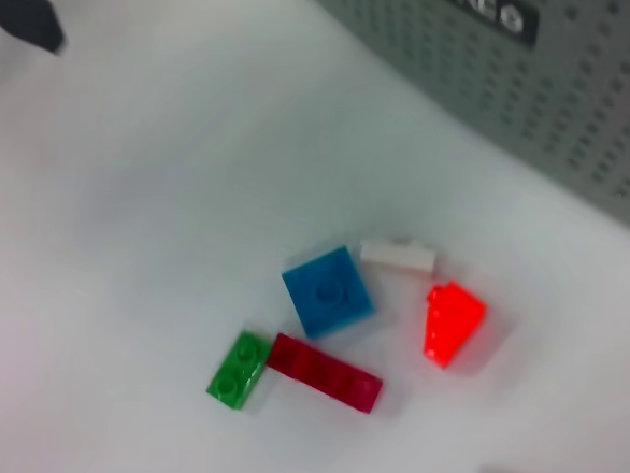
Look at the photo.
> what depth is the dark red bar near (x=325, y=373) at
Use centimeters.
27.6 cm
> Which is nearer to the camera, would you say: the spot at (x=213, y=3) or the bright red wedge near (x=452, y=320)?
the bright red wedge near (x=452, y=320)
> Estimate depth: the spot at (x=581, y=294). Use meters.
0.275 m
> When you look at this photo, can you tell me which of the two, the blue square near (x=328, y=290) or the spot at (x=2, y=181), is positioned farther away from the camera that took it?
the spot at (x=2, y=181)
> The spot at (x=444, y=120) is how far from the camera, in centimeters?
30.6 cm
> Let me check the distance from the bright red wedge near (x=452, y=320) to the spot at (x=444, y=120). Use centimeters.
9.6 cm
